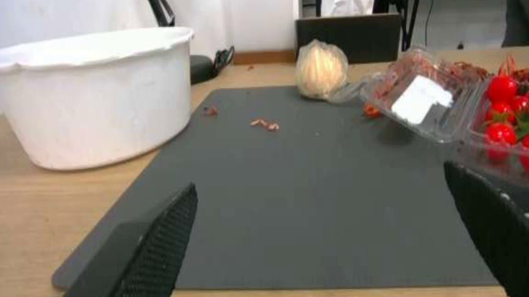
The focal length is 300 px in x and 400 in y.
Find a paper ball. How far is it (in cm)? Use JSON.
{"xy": [321, 69], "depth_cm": 44.6}
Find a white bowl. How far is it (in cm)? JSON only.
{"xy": [91, 95], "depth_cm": 29.0}
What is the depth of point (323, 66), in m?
0.447
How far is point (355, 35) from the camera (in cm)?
64.8
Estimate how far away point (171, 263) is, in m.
0.099
